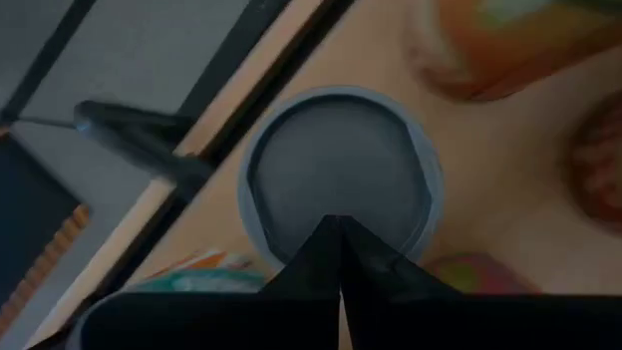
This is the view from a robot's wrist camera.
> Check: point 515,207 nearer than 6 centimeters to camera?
no
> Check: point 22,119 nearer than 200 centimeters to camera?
yes
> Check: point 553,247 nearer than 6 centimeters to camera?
no
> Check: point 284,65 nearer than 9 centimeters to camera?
no
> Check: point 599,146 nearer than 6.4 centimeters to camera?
no
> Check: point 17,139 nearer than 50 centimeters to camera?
no
